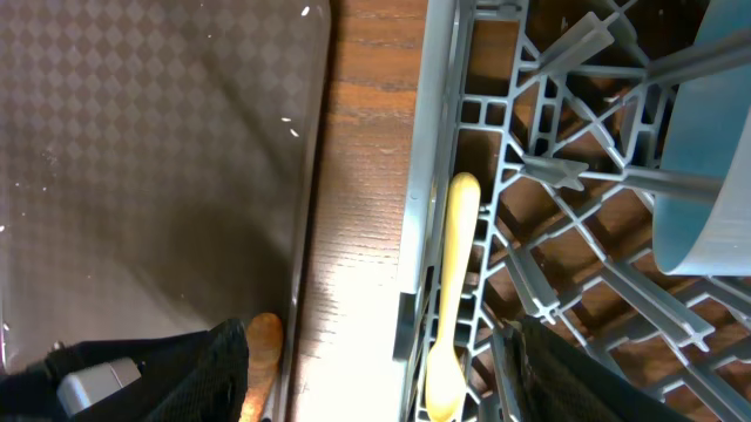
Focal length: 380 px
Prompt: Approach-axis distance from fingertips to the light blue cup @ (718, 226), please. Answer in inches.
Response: 0.9 in

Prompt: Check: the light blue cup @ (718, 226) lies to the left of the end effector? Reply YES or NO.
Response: NO

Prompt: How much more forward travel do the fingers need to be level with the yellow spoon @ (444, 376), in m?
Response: 0.104 m

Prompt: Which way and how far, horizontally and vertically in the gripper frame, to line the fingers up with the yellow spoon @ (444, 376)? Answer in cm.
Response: right 4.5 cm / down 12.7 cm

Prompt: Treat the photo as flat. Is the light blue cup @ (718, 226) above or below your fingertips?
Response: above

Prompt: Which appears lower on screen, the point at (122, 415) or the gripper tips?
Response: the point at (122, 415)

